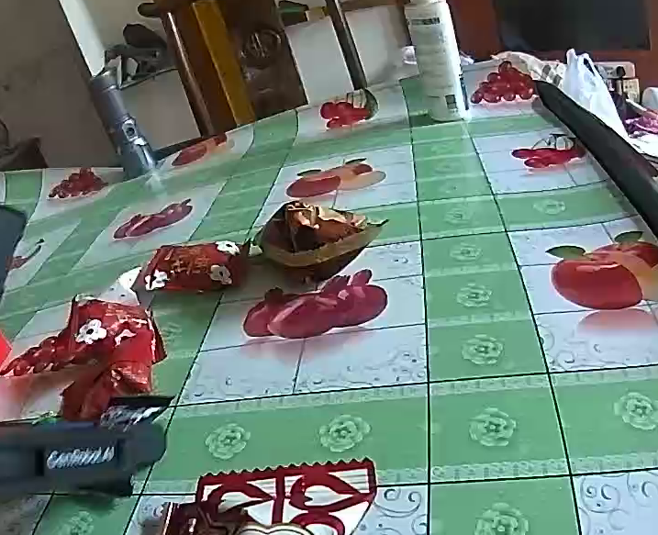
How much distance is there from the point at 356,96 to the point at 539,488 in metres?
0.562

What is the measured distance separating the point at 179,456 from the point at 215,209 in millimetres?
308

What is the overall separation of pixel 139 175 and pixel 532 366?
60.8 cm

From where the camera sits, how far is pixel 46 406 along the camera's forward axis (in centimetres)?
32.2

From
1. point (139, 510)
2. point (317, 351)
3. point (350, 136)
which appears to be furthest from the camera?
point (350, 136)

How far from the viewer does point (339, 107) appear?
682 mm

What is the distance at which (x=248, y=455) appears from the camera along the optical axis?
0.807ft

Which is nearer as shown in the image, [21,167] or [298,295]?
[298,295]

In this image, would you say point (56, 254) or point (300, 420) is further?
point (56, 254)

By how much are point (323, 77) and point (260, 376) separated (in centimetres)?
150.5

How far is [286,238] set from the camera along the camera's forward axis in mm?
344

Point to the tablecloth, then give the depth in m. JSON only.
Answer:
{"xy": [512, 389], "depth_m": 0.243}

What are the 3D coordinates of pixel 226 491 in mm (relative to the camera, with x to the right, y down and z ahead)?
(-24, 52, 124)

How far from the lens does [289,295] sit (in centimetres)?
35.8

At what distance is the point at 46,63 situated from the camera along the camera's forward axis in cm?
163.3

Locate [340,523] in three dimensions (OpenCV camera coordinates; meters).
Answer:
(0.003, 0.055, 0.113)

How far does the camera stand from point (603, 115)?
1291mm

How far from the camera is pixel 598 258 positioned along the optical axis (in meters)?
0.317
